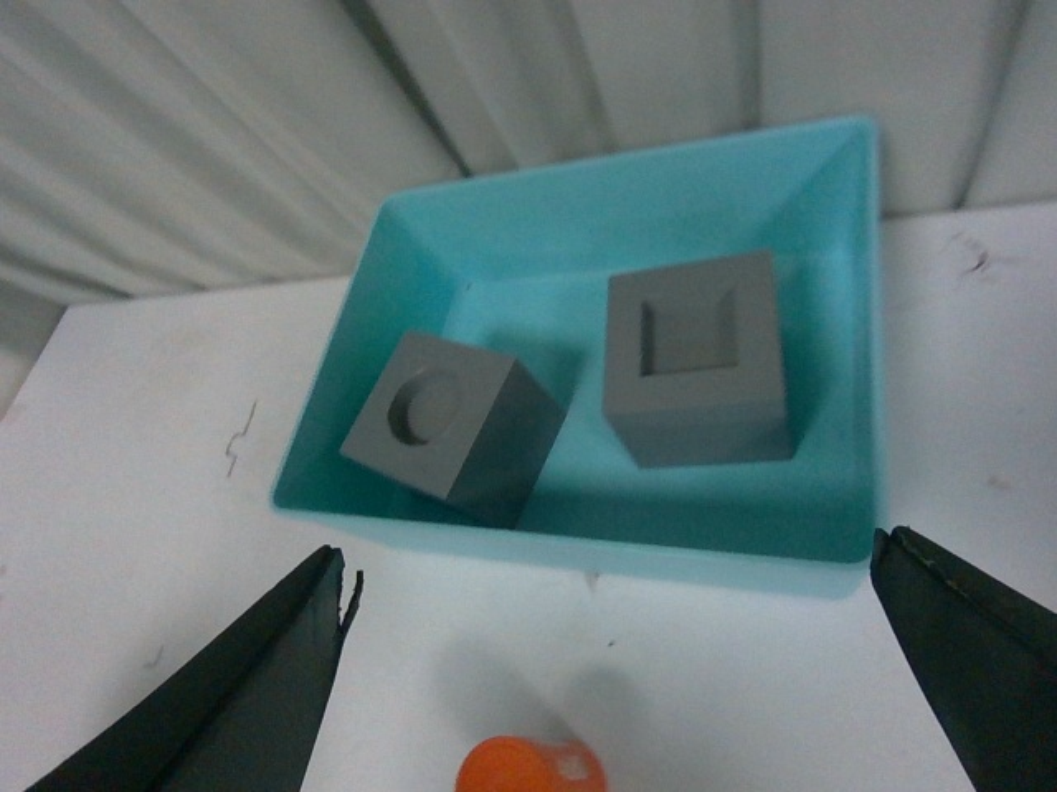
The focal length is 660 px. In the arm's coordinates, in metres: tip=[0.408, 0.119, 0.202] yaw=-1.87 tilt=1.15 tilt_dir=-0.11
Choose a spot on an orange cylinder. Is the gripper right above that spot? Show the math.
Orange cylinder: at (532, 768)
Going straight down, the gripper lands at: (770, 745)
Gap right in the picture ≈ -0.092 m
Gap up in the picture ≈ -0.013 m
Picture right, in the arm's axes = (cos(yaw), sin(yaw)) = (cos(-1.87), sin(-1.87)) = (-0.295, -0.956)
Picture up, in the arm's axes = (-sin(yaw), cos(yaw)) = (0.956, -0.295)
Move = gap right × picture right + gap up × picture up = -0.092 × (-0.295, -0.956) + (-0.013) × (0.956, -0.295) = (0.015, 0.092) m
New position = tip + move = (0.408, 0.119) + (0.015, 0.092) = (0.423, 0.211) m
Length of the move = √(0.015² + 0.092²) = 0.093 m
Lined up (within 0.02 m)? 0.093 ≥ 0.02, so no
